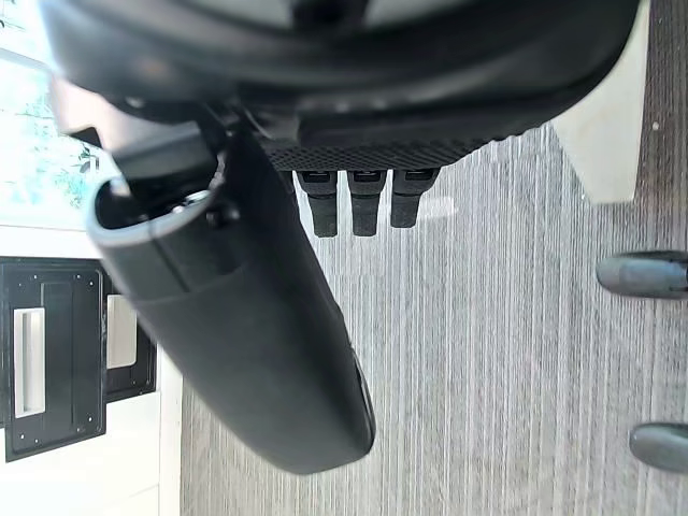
1. Which sits closer to the camera, the surface at [476, 460] or the surface at [620, 476], in this frame?
the surface at [620, 476]
2. does the surface at [627, 392] exceed 9.7 inches in distance from the camera
Return a boolean.
true
3. The surface at [563, 286] — depth?
21.6 inches
4. What's the camera depth reading for the surface at [338, 344]?
2.6 inches
5. What's the length of the vector from the surface at [476, 460] to the surface at [563, 286]?
14.9 inches
